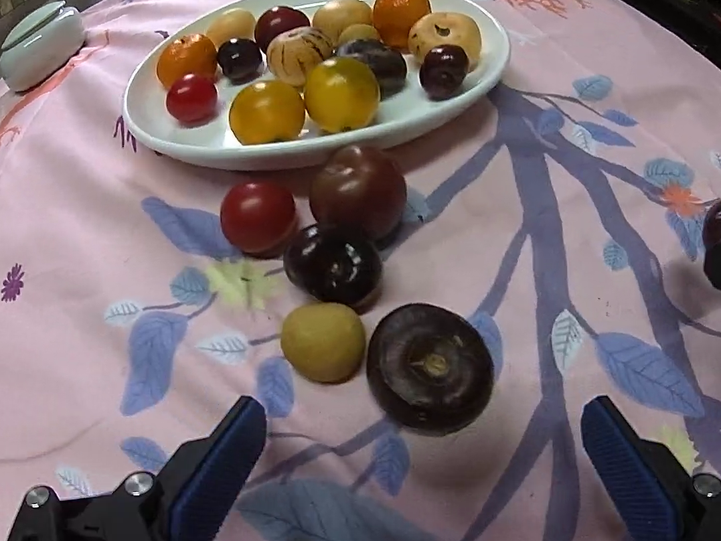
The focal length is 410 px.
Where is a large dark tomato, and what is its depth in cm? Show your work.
Position in the image: (358, 191)
Opposite edges: (315, 175), (405, 204)
Size in the image = √((405 − 315)² + (204 − 175)²) = 95 px
Real size ≈ 3.7 cm
Distance = focal length × real size / size in the image = 410 × 3.7 / 95 = 16.0 cm
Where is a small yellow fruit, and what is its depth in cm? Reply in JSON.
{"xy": [323, 341], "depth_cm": 12.6}
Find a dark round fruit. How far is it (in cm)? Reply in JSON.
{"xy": [430, 369], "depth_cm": 12.5}
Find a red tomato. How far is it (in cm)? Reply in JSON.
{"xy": [256, 215], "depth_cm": 15.5}
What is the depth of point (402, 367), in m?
0.12
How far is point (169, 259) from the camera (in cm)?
16.3
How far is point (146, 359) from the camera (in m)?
0.14
